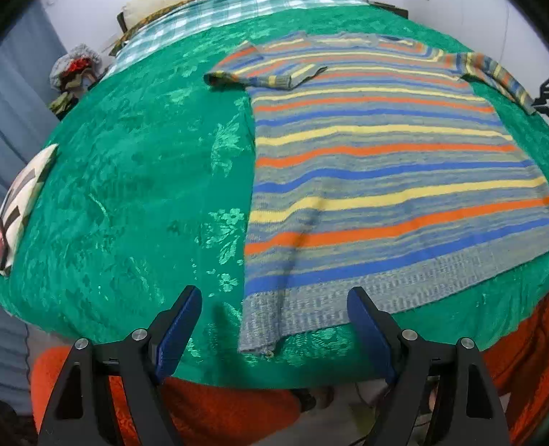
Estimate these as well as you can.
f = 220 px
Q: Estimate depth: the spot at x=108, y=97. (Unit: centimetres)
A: 48.3
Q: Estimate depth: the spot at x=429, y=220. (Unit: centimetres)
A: 12.8
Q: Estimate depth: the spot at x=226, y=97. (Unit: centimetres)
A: 26.0
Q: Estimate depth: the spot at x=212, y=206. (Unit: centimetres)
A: 17.0
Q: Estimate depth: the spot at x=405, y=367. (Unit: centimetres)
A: 5.1
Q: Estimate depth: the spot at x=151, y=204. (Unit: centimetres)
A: 18.7
